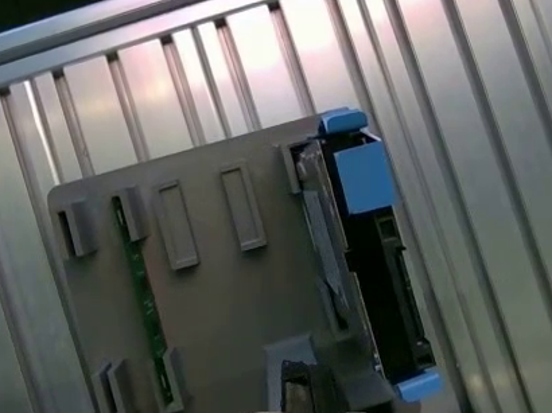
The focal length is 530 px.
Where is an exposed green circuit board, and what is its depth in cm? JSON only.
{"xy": [158, 347], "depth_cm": 34.0}
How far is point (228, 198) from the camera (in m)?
0.357
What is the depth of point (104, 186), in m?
0.360
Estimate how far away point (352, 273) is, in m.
0.216
